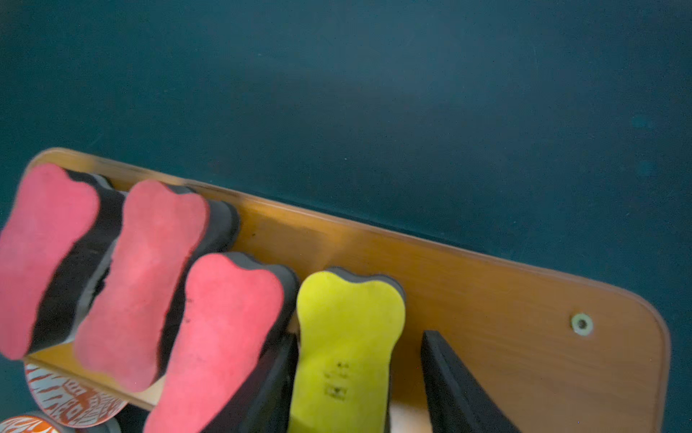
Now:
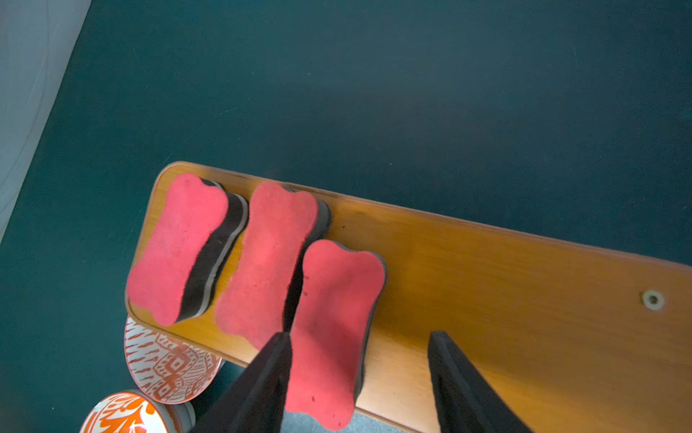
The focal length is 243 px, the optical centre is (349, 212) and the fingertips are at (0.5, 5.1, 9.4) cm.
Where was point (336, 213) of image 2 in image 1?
[246, 219]
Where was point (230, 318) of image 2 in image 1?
[94, 350]
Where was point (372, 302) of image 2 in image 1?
[267, 332]
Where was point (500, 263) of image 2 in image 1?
[426, 281]
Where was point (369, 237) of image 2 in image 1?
[282, 247]
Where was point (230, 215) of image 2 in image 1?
[105, 219]
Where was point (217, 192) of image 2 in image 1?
[87, 190]
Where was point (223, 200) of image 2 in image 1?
[93, 200]
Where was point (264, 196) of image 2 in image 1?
[142, 197]
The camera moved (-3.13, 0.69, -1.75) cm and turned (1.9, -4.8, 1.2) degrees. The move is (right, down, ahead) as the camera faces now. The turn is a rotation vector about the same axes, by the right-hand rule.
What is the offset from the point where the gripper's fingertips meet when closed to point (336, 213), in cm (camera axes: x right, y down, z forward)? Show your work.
Match in image 1: (246, 219)
Lens distortion: small
Without the rotation = (246, 219) rotated by (-1.9, 4.8, -1.2) degrees = (269, 229)
Parallax in x = 269 - 336 = -67 px
Pixels from centre = 269 - 349 = -80 px
Depth = (focal length * move right - pixels from centre * move ahead) / parallax = (243 * (-3.13) - (-80) * (-1.75)) / (-67) = (-760.59 - 140) / (-67) = -900.59 / (-67) = 13.4 cm
Right of the camera = (x - centre x) * depth / focal length = (336 - 349) * 13.4 / 243 = -0.7 cm
Down from the camera = (y - centre y) * depth / focal length = (213 - 212) * 13.4 / 243 = 0.1 cm
Offset = (right, down, depth) - fingertips = (-0.7, 0.1, 13.4) - (0.5, 5.1, 9.4) = (-1.2, -5.0, 4.0) cm
Between the fingers? no
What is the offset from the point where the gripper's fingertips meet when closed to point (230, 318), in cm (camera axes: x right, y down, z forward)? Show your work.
Match in image 1: (94, 350)
Lens distortion: small
Without the rotation = (94, 350) rotated by (-1.9, 4.8, -1.2) degrees = (132, 354)
Parallax in x = 132 - 230 = -98 px
Pixels from centre = 132 - 349 = -217 px
Depth = (focal length * move right - pixels from centre * move ahead) / parallax = (243 * (-3.13) - (-217) * (-1.75)) / (-98) = (-760.59 - 379.75) / (-98) = -1140.34 / (-98) = 11.6 cm
Right of the camera ~ -5.7 cm
Down from the camera ~ 4.7 cm
Offset = (right, down, depth) - fingertips = (-5.7, 4.7, 11.6) - (0.5, 5.1, 9.4) = (-6.2, -0.4, 2.2) cm
Between the fingers? no
